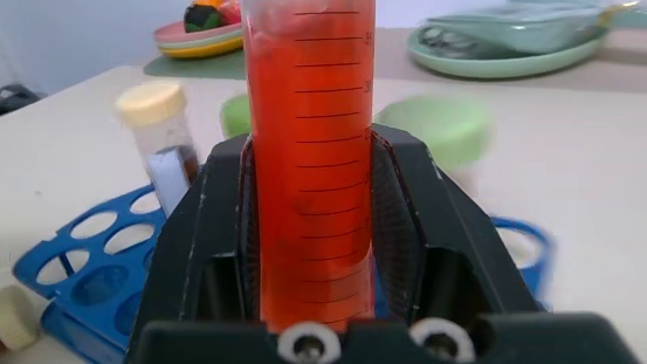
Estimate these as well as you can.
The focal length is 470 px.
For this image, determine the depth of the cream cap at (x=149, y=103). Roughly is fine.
9 inches
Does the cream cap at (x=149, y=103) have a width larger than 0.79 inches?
yes
